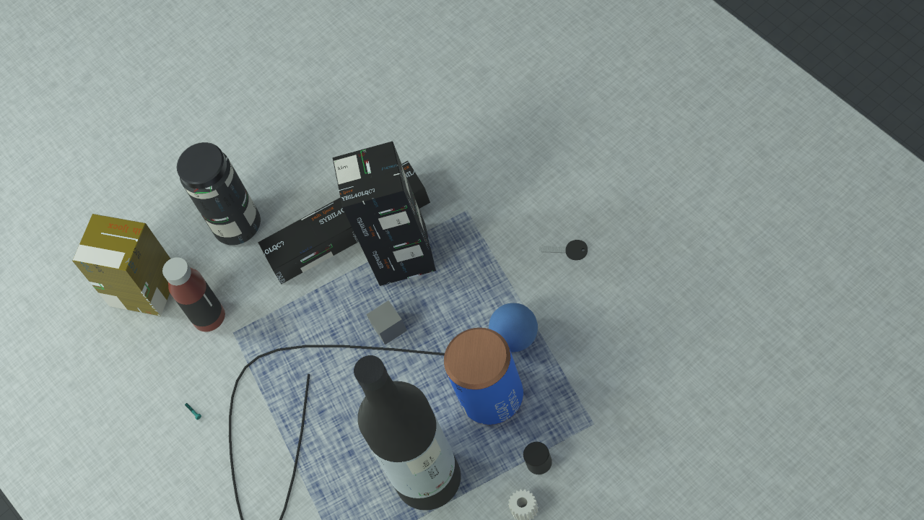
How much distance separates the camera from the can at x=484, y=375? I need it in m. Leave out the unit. 1.73
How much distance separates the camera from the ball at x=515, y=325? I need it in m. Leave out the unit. 1.82
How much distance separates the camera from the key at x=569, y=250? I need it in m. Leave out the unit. 1.91
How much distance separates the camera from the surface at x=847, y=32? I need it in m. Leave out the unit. 3.08
